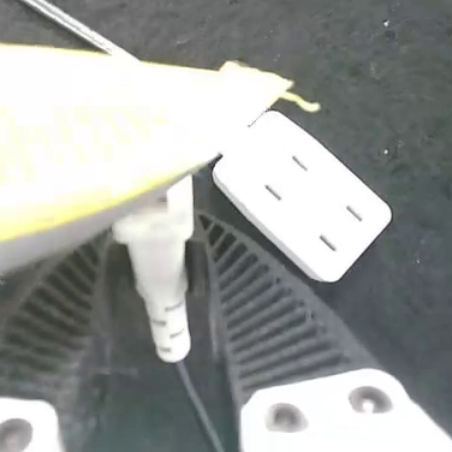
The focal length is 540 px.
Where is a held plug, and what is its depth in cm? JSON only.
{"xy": [160, 278], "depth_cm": 11.4}
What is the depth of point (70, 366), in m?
0.084
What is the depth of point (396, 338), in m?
0.172
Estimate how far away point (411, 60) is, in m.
0.189
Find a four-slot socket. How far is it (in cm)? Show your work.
Pixel: (304, 210)
Edge pixels: (243, 144), (362, 253)
Apparent size = √((362 − 243)² + (253 − 144)²) = 161 px
Physical size ≈ 4.6 cm
Distance from the camera = focal length × physical size / apparent size = 540 × 4.6 / 161 = 15.4 cm
